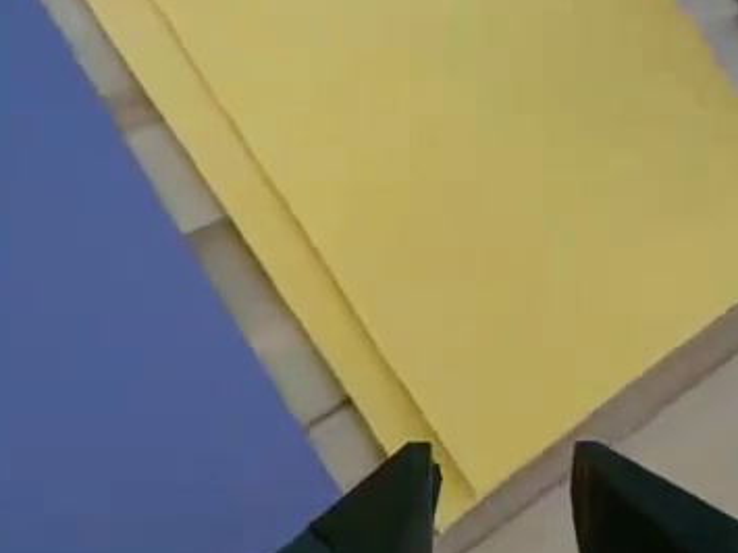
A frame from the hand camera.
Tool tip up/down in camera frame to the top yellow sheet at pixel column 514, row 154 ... up
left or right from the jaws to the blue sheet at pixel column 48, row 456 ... left
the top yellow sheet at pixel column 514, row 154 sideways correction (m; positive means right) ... 0.02
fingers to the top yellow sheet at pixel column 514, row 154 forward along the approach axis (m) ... 0.21
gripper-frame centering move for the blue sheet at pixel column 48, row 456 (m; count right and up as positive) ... [-0.13, -0.04]
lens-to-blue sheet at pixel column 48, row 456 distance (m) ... 0.21
